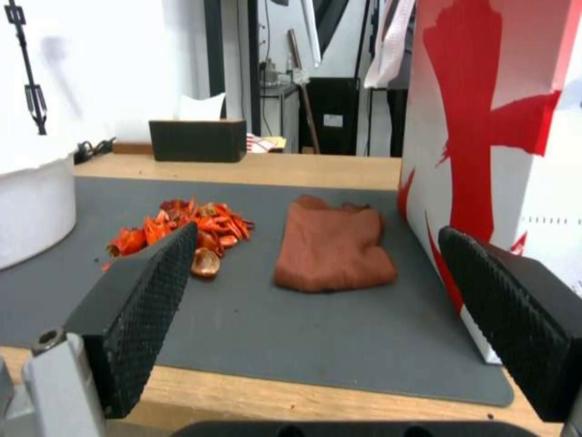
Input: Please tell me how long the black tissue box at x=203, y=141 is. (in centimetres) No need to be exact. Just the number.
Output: 24
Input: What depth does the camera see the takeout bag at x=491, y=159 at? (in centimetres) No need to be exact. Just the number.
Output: 23
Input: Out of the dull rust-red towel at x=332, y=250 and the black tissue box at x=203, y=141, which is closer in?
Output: dull rust-red towel
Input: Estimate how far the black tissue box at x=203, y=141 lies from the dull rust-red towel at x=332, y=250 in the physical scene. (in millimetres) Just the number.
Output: 528
